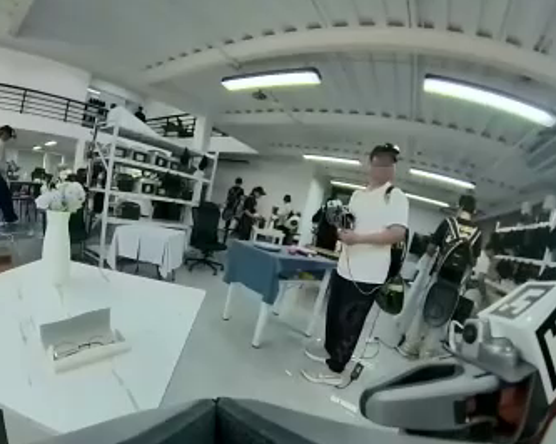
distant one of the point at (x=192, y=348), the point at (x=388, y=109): point at (x=388, y=109)
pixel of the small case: (x=87, y=343)
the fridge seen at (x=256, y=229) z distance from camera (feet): not in view
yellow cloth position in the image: no yellow cloth visible
